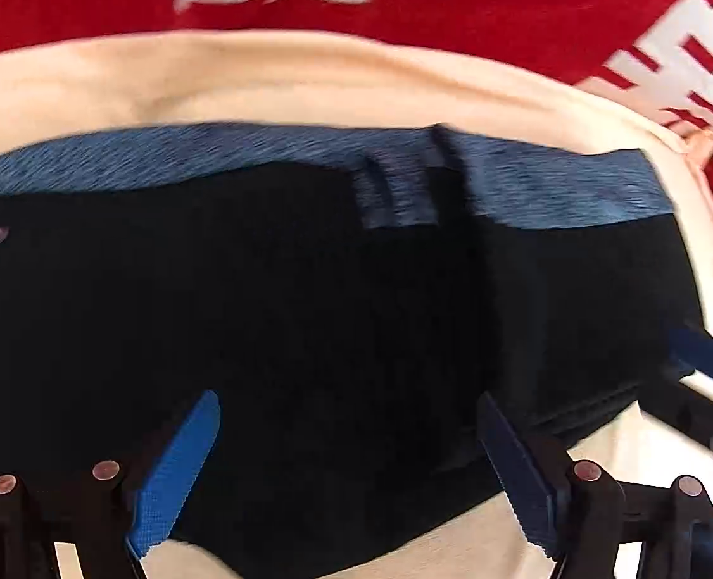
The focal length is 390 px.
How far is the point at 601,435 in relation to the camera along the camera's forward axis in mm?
177

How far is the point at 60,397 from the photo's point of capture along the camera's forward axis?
12.2cm

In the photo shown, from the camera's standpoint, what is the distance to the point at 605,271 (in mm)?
190

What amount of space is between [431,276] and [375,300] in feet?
0.094

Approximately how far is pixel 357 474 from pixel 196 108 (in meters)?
0.186

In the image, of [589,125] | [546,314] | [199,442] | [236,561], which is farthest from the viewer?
[589,125]

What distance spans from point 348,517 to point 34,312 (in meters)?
0.161

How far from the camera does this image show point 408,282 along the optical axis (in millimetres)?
169

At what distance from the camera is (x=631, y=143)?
26.7 centimetres

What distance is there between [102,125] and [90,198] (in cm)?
5.3

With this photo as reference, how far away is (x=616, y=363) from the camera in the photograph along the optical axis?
0.171 meters

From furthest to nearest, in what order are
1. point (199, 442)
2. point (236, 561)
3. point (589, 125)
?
point (589, 125) > point (236, 561) > point (199, 442)

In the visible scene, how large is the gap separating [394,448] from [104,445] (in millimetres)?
118

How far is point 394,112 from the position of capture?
0.197 meters

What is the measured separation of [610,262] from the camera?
7.63 inches

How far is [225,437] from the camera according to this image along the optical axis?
13.7 cm

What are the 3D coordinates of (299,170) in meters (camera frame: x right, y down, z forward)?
(-0.026, -0.055, 0.173)

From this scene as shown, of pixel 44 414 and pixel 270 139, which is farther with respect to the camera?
pixel 270 139

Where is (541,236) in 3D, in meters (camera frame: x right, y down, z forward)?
(0.097, -0.028, 0.187)

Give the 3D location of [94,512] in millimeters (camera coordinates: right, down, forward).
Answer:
(-52, 45, 55)

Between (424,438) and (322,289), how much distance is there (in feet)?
0.246

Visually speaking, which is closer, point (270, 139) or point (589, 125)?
point (270, 139)
